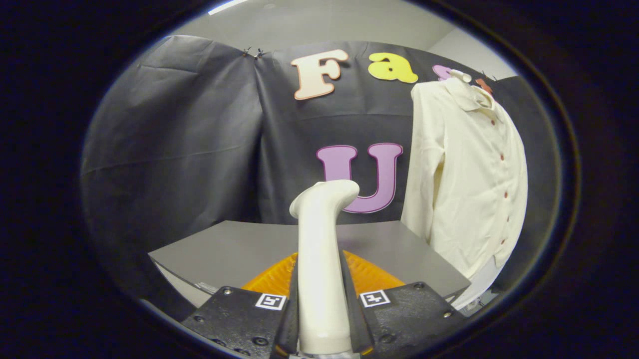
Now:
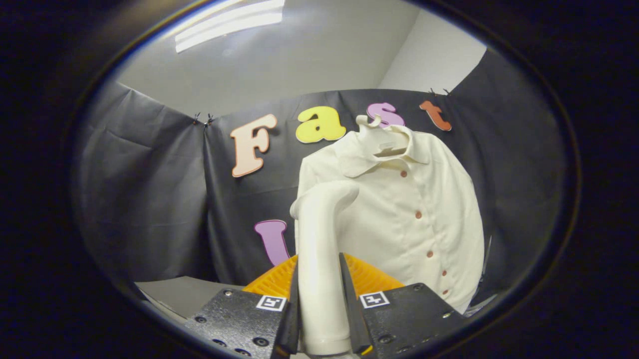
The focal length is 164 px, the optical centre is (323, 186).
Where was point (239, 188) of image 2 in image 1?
[302, 112]
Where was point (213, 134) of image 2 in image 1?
[266, 64]
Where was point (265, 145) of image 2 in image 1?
[336, 74]
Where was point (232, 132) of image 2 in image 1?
[294, 61]
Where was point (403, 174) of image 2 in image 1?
[492, 123]
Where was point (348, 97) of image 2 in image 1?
[414, 54]
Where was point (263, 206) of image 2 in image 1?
[331, 130]
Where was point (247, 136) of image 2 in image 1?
[313, 65]
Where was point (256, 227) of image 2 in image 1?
[319, 153]
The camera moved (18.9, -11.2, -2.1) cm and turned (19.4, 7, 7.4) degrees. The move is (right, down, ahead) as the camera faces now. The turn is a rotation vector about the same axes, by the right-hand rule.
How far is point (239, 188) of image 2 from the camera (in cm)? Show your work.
Match in image 1: (302, 112)
Lens distortion: too large to triangulate
Estimated depth ≈ 65.3 cm
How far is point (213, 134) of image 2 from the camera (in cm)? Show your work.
Match in image 1: (266, 64)
Lens distortion: too large to triangulate
Estimated depth ≈ 75.0 cm
